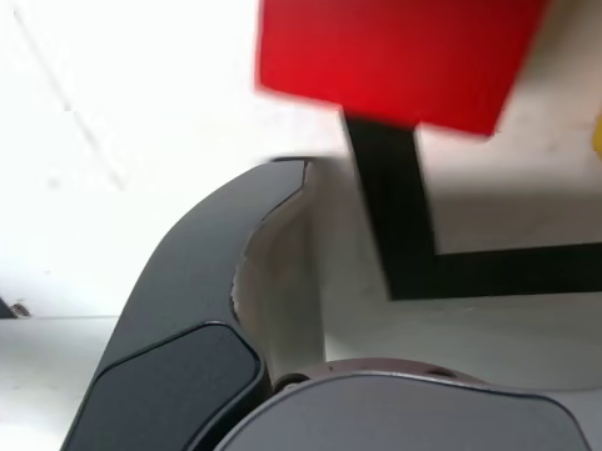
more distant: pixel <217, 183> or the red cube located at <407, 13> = pixel <217, 183>
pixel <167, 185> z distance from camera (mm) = 153
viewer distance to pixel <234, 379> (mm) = 68
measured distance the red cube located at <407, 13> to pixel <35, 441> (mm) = 334
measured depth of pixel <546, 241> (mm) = 132
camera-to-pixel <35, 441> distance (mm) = 304
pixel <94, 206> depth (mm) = 166
